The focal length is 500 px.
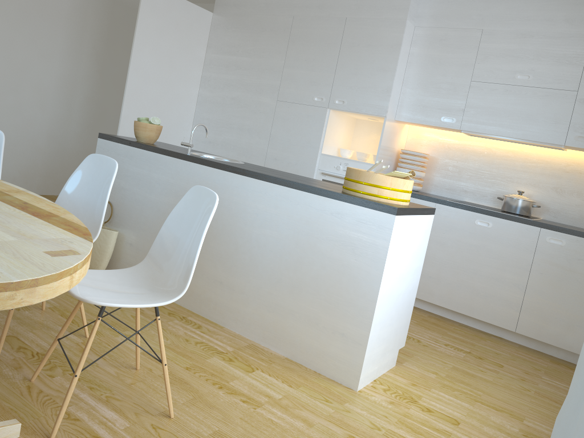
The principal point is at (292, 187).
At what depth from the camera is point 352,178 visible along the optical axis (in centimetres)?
271

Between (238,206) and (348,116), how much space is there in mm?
2405

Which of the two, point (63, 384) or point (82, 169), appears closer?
point (63, 384)

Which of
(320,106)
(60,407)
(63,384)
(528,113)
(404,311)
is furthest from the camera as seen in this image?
(320,106)

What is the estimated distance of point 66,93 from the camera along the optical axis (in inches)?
230

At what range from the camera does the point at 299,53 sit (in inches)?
196

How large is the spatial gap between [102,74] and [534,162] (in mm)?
4902

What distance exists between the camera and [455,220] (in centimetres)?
407

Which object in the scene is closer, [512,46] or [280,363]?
[280,363]

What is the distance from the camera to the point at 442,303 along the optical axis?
411 cm

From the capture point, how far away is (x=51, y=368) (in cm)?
218

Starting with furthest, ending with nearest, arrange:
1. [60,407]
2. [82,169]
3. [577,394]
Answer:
[82,169] > [60,407] > [577,394]

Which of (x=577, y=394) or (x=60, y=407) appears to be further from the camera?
(x=60, y=407)

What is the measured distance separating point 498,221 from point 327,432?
7.92ft

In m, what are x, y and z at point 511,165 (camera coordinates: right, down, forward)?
(1.92, -0.19, 4.41)

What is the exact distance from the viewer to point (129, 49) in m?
6.40

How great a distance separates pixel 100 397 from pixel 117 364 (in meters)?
0.30

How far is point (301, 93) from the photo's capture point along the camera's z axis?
4.93 meters

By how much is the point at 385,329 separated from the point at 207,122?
11.7 feet

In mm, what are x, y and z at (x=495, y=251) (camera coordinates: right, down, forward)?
(1569, 499, 3896)

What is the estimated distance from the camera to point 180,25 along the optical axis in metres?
5.28

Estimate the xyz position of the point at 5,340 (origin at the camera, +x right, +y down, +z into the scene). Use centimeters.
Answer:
(-133, 71, 234)

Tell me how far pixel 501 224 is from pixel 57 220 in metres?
3.23
